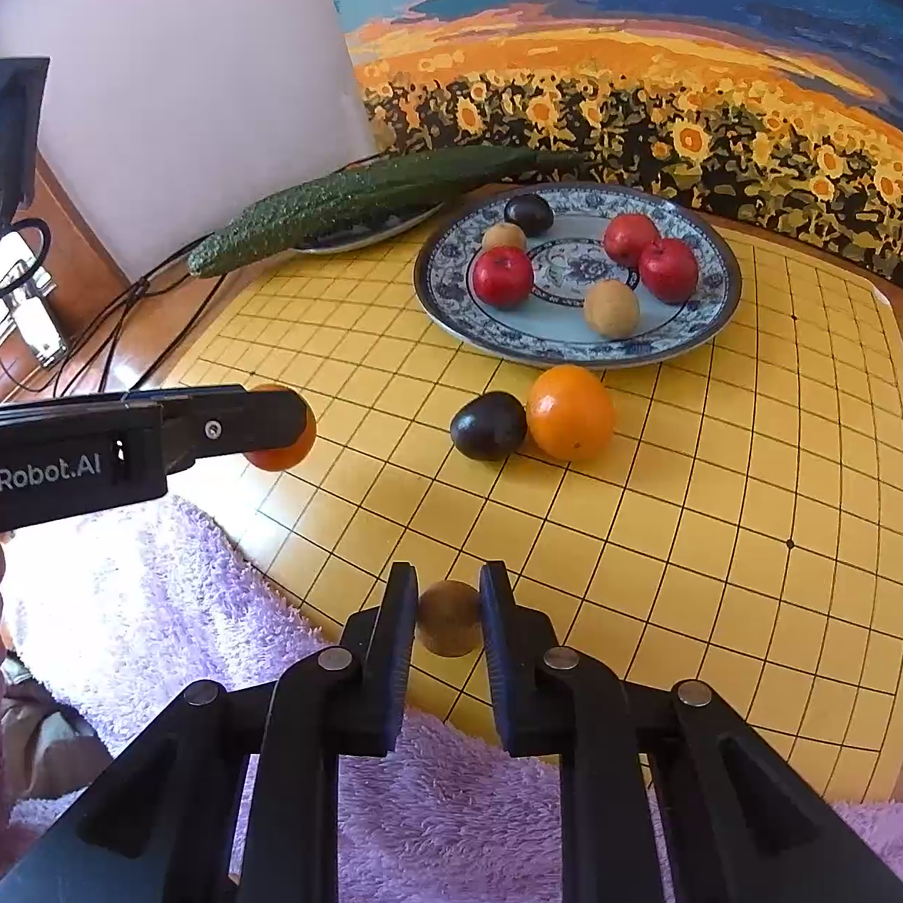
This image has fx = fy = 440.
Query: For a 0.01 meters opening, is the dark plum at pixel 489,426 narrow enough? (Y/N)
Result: N
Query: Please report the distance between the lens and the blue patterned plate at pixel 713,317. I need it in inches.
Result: The depth is 6.6 inches.
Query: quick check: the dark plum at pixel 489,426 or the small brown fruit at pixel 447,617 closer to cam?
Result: The small brown fruit, it seems.
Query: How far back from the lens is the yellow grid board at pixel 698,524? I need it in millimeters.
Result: The depth is 139 millimeters.
